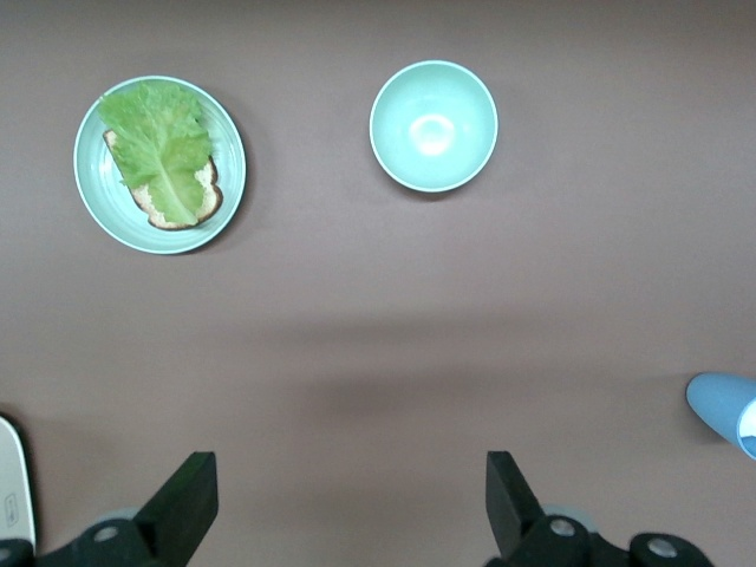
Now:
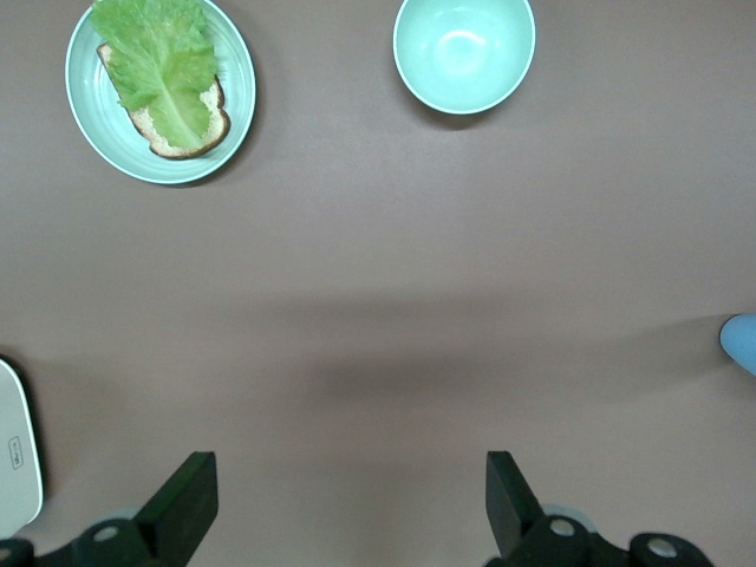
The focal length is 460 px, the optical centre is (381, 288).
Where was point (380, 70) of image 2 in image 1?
[360, 149]
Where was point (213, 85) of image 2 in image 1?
[207, 164]
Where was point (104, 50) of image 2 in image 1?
[109, 135]
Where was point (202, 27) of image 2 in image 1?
[198, 116]
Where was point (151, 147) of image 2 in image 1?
[150, 219]
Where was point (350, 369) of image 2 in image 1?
[334, 424]
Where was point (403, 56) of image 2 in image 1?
[379, 139]
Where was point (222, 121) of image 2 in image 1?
[215, 196]
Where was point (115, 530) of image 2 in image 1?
on the gripper
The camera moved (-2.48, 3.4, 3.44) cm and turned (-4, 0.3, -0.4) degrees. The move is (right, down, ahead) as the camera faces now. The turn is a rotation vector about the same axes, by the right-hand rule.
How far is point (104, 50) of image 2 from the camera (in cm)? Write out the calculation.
In image 1: (109, 135)
Lens distortion: small
With the camera's turn undone = (109, 135) rotated by (4, -0.3, 0.4) degrees = (100, 96)
Parallax in y = 96 - 50 = 46 px
Pixels from centre = 96 - 288 = -192 px
Depth = (focal length × move down - pixels from centre × move ahead) / parallax = (460 × 3.4 - (-192) × 3.44) / 46 = (1564 - (-660.48)) / 46 = 2224.48 / 46 = 48.4 cm
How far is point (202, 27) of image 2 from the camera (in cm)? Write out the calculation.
In image 1: (198, 116)
Lens distortion: small
With the camera's turn undone = (198, 116) rotated by (4, -0.3, 0.4) degrees = (191, 77)
Parallax in y = 77 - 27 = 50 px
Pixels from centre = 77 - 288 = -211 px
Depth = (focal length × move down - pixels from centre × move ahead) / parallax = (460 × 3.4 - (-211) × 3.44) / 50 = (1564 - (-725.84)) / 50 = 2289.84 / 50 = 45.8 cm
